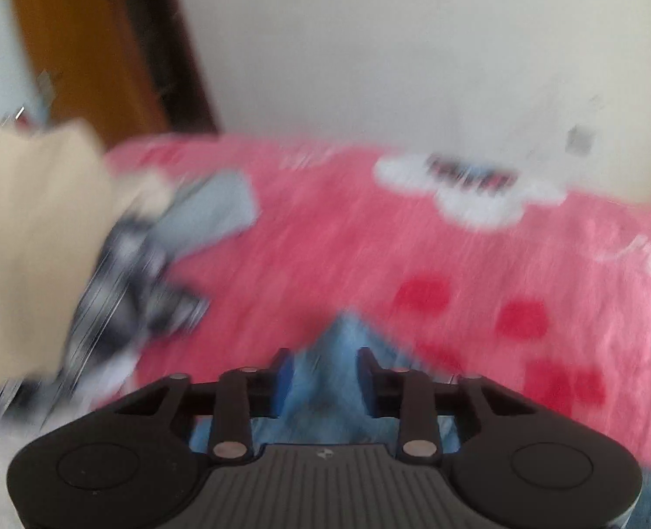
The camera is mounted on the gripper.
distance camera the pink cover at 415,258 around 19.2 cm
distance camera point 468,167 around 24.6 cm
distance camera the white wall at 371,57 around 86.3 cm
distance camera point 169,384 around 7.9 cm
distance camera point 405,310 around 17.2 cm
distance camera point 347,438 around 11.9 cm
